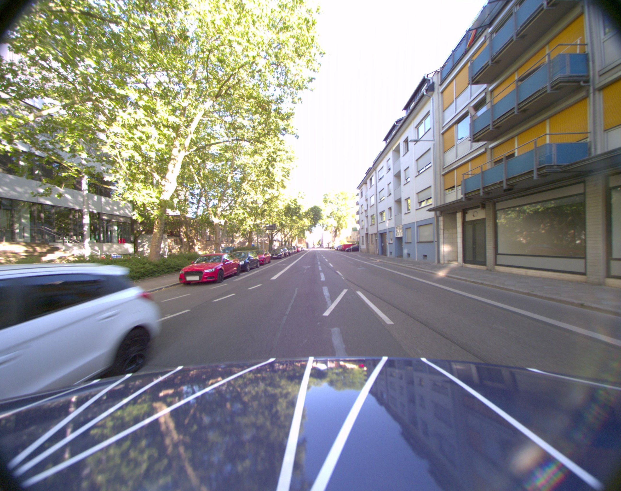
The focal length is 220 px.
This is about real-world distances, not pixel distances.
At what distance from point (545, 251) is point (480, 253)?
2.56 metres

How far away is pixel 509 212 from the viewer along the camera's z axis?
1025cm

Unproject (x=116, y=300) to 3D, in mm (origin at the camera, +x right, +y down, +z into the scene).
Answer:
(-2456, 658, 2748)

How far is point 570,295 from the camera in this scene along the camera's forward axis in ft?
21.3

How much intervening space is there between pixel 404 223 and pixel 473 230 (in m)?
9.23

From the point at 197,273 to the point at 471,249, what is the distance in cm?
1429

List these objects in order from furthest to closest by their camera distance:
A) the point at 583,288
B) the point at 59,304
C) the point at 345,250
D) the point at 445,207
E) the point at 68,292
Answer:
the point at 345,250
the point at 445,207
the point at 583,288
the point at 59,304
the point at 68,292

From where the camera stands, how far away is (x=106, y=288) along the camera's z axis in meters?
2.72

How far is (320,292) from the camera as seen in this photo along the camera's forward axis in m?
8.03

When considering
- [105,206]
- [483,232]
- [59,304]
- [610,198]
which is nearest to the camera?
[59,304]

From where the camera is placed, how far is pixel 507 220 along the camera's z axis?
10508 millimetres

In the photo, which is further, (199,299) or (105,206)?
(105,206)

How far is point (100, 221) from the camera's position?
72.5 ft

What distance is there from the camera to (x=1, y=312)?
194cm

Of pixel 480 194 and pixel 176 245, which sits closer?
pixel 480 194

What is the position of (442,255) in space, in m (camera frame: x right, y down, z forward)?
(8.92, 0.55, 14.86)

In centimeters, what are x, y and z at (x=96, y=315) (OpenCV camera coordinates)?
(-243, 76, 246)

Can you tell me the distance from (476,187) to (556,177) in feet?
9.65

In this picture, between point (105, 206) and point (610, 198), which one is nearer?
point (610, 198)

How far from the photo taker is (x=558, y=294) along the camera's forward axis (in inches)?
258

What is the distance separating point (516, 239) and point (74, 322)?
14879 mm

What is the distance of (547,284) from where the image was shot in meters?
7.96

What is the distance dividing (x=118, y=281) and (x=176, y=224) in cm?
4215
